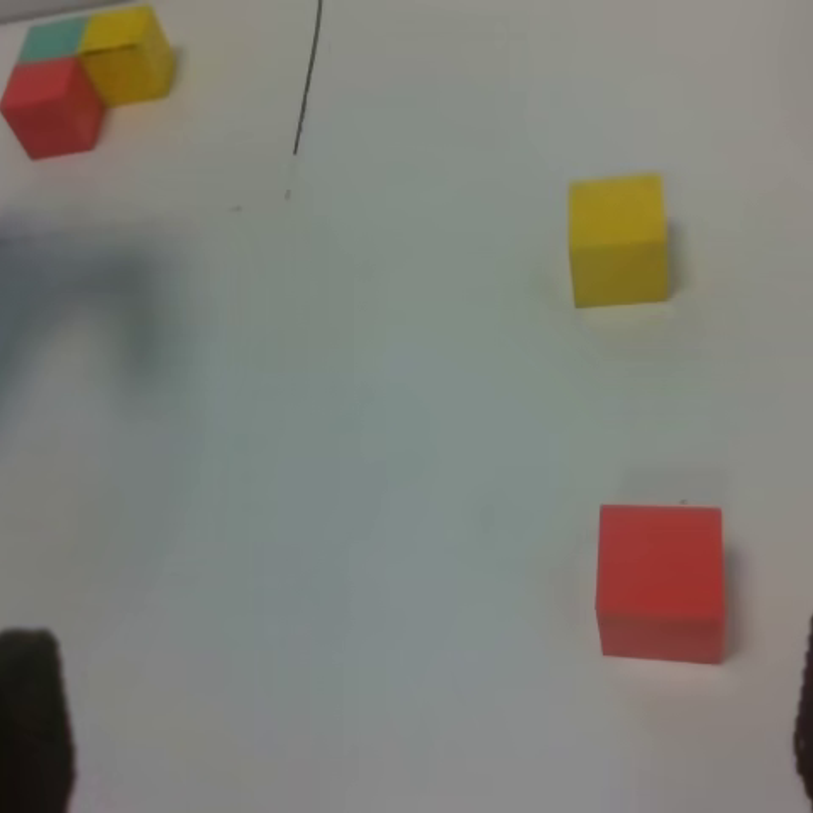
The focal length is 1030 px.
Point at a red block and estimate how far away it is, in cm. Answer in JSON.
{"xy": [661, 578], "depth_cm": 31.3}
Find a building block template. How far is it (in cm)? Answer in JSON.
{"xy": [82, 70], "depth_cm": 55.0}
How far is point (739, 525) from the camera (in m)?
0.36
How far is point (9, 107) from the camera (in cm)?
53.5
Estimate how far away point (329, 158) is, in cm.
51.8
